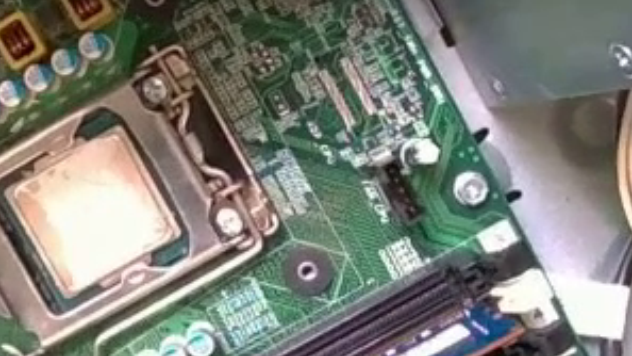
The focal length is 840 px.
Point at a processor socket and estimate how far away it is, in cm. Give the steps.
Pixel: (132, 201)
Endpoints: (50, 126), (157, 308)
Size in pixels = sqrt((157 - 50)^2 + (308 - 126)^2) = 211 px
Real size ≈ 5.0 cm
Depth = focal length * real size / size in pixels = 840 * 5.0 / 211 = 19.9 cm
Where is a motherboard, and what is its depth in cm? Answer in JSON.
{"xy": [60, 180], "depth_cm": 19.9}
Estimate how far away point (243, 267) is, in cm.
20.5
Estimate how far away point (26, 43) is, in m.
0.195
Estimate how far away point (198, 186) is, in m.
0.199
